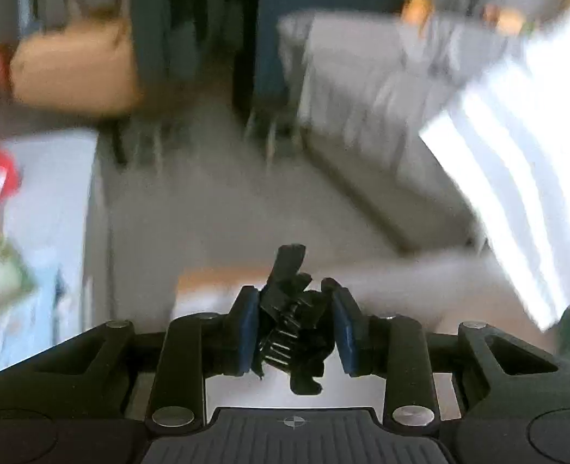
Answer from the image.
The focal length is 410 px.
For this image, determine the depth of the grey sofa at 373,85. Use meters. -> 1.348 meters.
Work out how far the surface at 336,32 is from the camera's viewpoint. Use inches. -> 63.8 inches.
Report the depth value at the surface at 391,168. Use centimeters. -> 124.6 centimeters.
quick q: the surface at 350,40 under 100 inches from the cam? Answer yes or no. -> Yes.
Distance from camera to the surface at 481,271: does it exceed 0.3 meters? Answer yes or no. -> Yes.
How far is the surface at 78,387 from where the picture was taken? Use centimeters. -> 6.4 centimeters.
